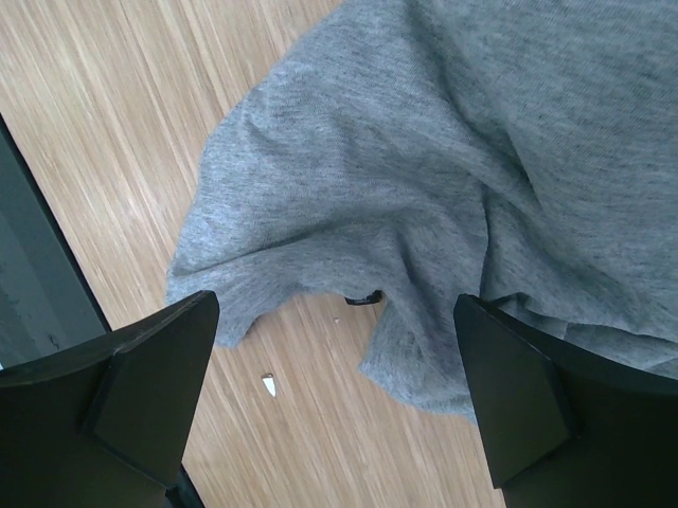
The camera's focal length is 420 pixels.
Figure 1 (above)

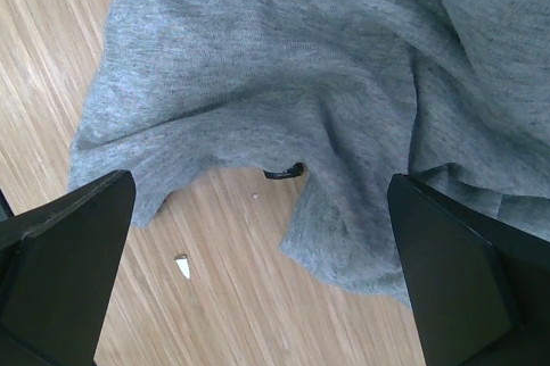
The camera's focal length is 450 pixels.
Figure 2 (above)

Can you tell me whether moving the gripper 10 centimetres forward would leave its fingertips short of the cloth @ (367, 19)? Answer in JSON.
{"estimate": false}
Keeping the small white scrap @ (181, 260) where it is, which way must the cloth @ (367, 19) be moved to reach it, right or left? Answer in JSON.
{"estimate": "left"}
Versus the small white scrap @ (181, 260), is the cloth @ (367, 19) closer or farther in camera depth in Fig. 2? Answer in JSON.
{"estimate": "closer"}
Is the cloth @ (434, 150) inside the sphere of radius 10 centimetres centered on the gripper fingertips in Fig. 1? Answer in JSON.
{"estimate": true}
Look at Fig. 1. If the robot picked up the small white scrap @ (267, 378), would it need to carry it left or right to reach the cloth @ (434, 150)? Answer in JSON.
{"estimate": "right"}
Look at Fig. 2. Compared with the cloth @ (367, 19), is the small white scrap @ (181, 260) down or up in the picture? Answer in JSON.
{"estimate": "down"}
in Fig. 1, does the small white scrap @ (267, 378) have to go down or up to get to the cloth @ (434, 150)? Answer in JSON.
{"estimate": "up"}
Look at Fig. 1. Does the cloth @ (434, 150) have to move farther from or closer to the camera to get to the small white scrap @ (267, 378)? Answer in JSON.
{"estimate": "farther"}
